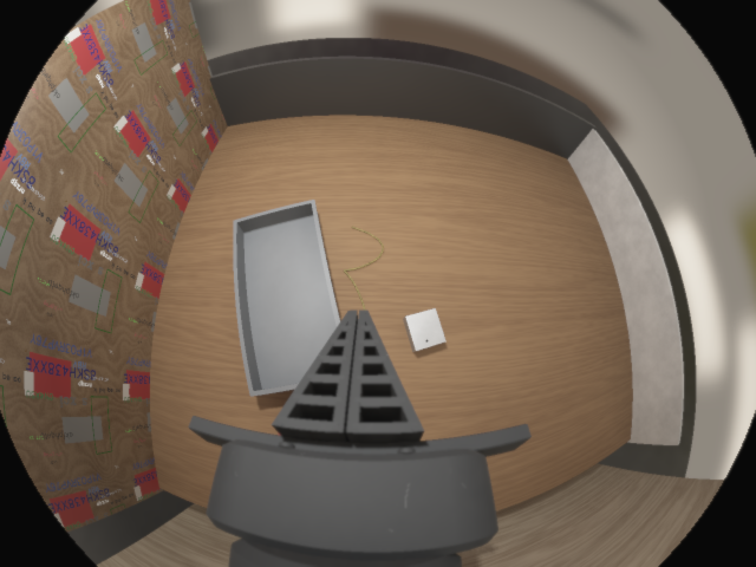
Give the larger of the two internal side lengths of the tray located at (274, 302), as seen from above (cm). 30.8 centimetres.
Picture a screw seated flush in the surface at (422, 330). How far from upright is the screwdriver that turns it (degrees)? 0°.
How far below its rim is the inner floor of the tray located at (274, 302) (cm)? 3.9 centimetres.
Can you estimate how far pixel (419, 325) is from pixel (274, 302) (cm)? 25.4 centimetres.
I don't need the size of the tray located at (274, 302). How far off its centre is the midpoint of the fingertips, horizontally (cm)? 16.2 centimetres.
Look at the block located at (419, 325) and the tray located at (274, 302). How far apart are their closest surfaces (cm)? 10.5 centimetres.
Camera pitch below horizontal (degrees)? 70°.
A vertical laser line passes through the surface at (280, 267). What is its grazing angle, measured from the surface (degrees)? 90°.
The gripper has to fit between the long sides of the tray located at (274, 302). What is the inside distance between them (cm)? 15.3 centimetres.
